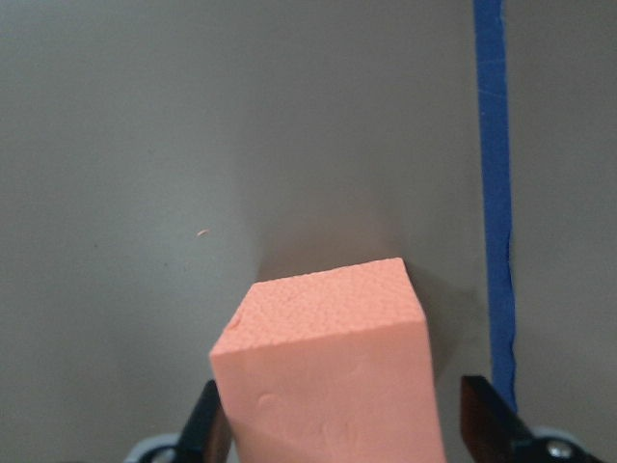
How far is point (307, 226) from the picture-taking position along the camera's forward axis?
0.171 m

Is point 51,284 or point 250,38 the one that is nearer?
point 250,38

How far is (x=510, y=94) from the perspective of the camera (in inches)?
6.14

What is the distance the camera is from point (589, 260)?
0.544 feet

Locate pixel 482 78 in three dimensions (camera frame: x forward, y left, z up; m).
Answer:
(0.156, -0.060, 0.054)

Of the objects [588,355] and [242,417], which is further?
[588,355]

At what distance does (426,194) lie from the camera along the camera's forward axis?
16.5 centimetres

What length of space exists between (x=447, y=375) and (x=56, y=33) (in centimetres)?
19.8

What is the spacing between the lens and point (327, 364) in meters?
0.118

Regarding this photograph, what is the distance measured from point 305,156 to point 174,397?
117 millimetres

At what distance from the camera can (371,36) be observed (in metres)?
0.155

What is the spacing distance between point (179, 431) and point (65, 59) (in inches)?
5.44

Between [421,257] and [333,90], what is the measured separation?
70 mm

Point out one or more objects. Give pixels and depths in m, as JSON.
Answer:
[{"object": "orange block", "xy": [333, 377], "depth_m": 0.118}]

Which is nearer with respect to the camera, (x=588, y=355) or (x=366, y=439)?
(x=366, y=439)

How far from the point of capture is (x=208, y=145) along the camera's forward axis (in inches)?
6.61

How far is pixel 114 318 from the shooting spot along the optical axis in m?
0.186

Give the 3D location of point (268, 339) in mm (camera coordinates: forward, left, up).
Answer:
(122, 11, -29)
